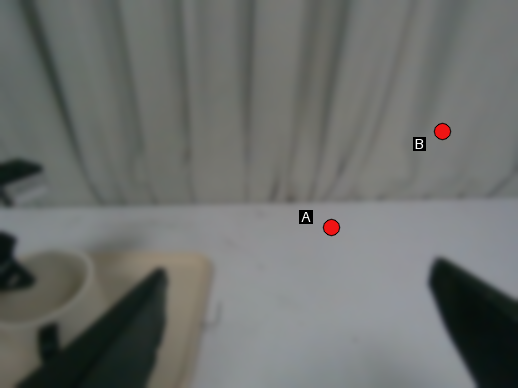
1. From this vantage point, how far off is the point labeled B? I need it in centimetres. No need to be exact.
Looks like 54 cm.
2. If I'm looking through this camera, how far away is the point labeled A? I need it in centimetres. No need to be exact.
About 57 cm.
